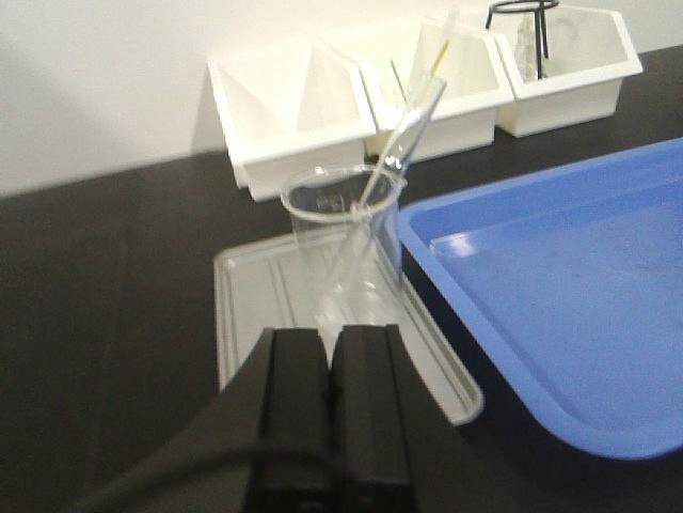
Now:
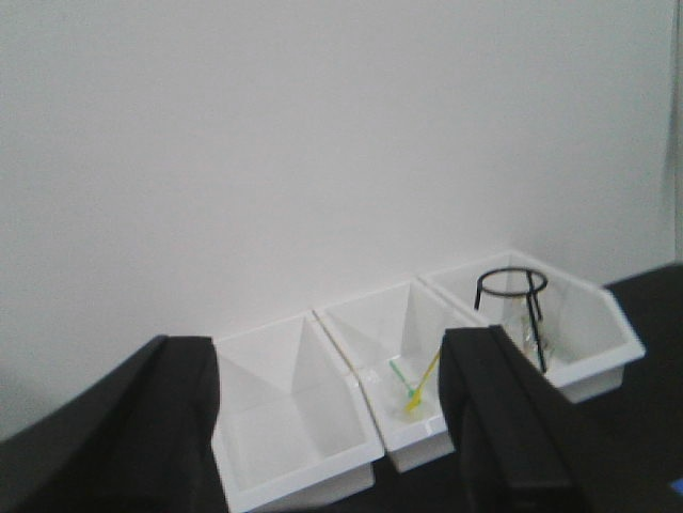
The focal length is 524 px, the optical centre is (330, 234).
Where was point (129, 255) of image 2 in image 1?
out of view
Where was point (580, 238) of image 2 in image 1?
[603, 0]
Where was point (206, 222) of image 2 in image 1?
out of view
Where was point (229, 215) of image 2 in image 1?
out of view
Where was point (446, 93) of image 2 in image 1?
out of view
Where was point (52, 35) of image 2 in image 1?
out of view
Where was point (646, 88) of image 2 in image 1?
out of view
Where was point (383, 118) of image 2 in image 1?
out of view
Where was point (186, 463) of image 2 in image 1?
on the gripper
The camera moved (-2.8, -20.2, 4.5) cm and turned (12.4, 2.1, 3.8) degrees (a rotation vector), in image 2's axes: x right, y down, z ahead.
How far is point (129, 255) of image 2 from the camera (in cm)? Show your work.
Match in image 1: out of view, so can't triangulate
Estimated depth ≈ 62.2 cm
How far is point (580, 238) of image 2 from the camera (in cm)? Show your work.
Match in image 1: (603, 0)
Lens distortion: small
Without the rotation = (603, 0) rotated by (-12.4, -2.1, -3.8) degrees = (550, 113)
Shift in y = 113 - 238 = -125 px
Pixels from centre = 113 - 234 = -121 px
Depth = (focal length * move down - pixels from centre * move ahead) / shift = (524 * (-20.2) - (-121) * 4.5) / (-125) = (-10584.8 - (-544.5)) / (-125) = -10040.3 / (-125) = 80.3 cm
